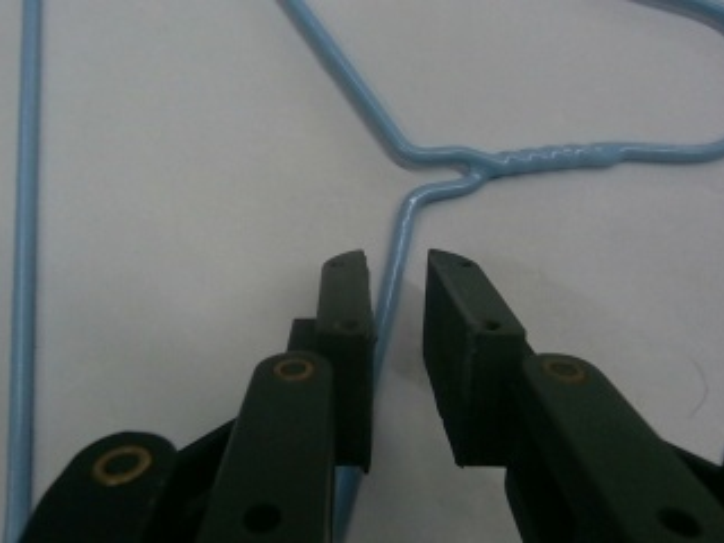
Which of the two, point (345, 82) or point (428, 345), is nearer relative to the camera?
point (428, 345)

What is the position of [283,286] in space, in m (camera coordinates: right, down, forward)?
(-0.018, 0.003, 0.111)

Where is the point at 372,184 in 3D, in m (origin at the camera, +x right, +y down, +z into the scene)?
(0.003, -0.022, 0.127)

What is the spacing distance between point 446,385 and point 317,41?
0.10 m

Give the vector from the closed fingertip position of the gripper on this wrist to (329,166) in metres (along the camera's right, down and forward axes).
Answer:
(-0.015, -0.034, 0.015)

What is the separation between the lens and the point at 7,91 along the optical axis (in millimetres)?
135

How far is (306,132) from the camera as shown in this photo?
0.428 feet

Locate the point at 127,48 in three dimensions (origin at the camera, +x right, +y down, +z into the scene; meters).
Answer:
(-0.067, -0.064, 0.138)

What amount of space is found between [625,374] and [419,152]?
0.07m

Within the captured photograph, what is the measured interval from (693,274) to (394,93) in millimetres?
87

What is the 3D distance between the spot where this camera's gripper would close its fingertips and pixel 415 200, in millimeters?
27

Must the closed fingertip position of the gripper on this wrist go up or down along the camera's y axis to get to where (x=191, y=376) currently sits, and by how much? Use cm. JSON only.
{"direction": "down", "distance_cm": 1.8}

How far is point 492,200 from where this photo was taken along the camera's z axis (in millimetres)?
125

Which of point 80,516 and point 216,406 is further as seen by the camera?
point 216,406

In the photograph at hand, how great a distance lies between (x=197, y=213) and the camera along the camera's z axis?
126 millimetres

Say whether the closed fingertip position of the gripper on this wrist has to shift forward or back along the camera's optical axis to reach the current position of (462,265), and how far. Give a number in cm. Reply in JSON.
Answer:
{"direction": "back", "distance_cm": 2.1}

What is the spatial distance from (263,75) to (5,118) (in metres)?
0.07

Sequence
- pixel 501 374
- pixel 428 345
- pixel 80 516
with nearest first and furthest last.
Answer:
pixel 80 516 < pixel 501 374 < pixel 428 345

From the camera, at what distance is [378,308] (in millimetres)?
108

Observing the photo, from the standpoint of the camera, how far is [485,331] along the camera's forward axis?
70mm

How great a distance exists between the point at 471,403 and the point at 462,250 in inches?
2.20

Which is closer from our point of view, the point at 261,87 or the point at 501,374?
the point at 501,374

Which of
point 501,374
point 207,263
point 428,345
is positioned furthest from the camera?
point 207,263

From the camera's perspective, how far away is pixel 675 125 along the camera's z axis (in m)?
0.13

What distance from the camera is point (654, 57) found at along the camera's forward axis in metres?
0.13

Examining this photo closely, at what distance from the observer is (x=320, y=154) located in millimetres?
129

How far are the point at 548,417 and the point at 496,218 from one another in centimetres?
7.1
